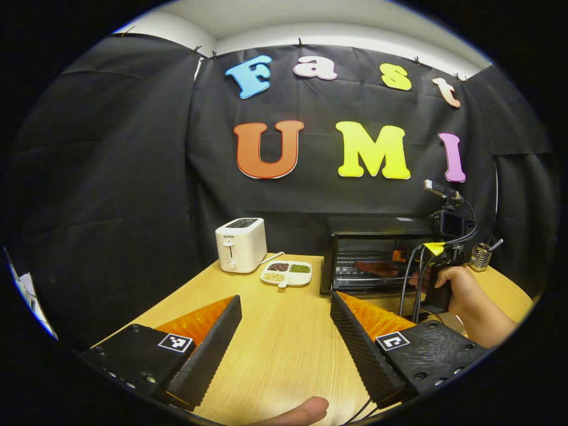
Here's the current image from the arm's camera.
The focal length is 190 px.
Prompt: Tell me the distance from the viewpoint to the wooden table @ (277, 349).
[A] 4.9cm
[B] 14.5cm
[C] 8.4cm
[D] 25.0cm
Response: [D] 25.0cm

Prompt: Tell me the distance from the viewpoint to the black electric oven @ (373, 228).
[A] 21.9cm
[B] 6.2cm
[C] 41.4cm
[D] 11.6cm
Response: [C] 41.4cm

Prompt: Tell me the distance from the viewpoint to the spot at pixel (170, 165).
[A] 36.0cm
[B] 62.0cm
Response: [B] 62.0cm

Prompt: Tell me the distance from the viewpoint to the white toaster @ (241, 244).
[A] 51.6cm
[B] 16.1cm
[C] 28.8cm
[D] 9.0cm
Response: [A] 51.6cm

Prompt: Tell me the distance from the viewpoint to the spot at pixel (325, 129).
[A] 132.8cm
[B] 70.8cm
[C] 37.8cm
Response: [B] 70.8cm

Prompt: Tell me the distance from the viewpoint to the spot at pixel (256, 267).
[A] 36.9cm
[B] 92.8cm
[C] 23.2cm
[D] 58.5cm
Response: [D] 58.5cm

